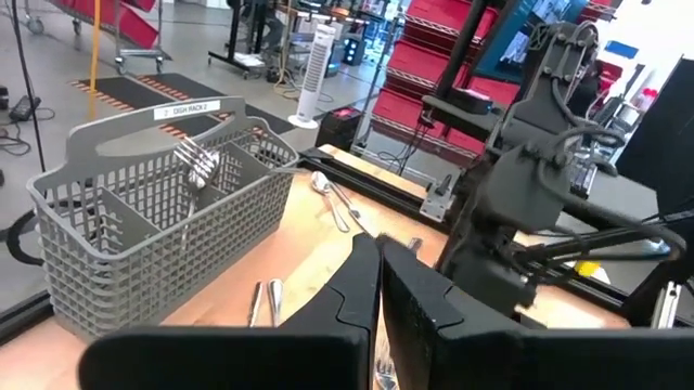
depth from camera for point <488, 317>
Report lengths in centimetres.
Estimated at 6.1 centimetres.
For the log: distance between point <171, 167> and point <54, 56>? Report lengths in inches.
Best guess: 145.2 inches.
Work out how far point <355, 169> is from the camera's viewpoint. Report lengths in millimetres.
Estimated at 837 millimetres.
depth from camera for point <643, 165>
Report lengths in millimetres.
I'd estimate 3509 millimetres.
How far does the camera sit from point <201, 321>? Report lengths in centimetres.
Looks like 40.4 centimetres.
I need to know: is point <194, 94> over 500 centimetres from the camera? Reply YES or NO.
NO
